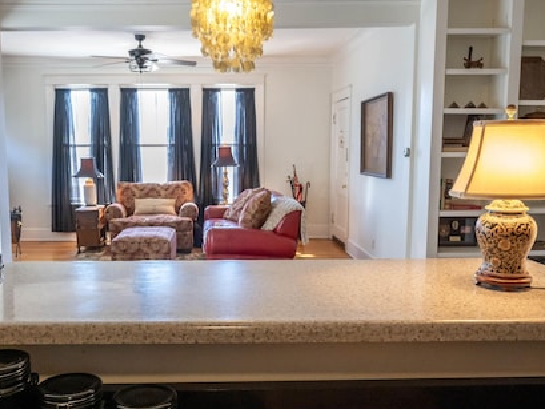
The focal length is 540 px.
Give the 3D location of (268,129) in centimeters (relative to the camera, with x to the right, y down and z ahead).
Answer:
(-7, -106, 769)

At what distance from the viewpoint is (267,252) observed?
4677 millimetres

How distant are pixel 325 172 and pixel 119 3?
4.26m

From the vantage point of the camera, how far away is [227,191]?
766cm

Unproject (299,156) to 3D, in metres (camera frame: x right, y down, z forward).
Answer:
(0.37, -0.69, 7.78)

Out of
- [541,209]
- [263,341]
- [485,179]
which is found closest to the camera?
[263,341]

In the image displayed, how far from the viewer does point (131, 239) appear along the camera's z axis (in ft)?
17.8

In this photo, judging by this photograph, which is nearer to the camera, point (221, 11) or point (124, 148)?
point (221, 11)

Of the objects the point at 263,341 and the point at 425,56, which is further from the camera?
the point at 425,56

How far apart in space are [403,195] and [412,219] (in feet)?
1.05

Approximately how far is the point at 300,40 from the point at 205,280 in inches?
211

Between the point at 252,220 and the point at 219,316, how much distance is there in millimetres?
3821

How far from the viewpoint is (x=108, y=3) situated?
14.0ft

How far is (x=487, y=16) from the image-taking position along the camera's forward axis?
4289 mm

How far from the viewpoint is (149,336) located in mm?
1022

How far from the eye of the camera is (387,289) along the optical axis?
1.34 metres

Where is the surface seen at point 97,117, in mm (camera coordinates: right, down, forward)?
(-2471, -1224, 7447)

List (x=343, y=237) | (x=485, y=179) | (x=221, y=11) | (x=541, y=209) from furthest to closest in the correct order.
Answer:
(x=343, y=237) → (x=541, y=209) → (x=221, y=11) → (x=485, y=179)

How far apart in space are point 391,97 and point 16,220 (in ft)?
14.9

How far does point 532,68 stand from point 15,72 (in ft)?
20.9

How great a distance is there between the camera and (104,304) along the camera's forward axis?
45.2 inches

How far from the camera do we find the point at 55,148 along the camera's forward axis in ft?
24.2

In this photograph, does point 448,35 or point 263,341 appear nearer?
point 263,341
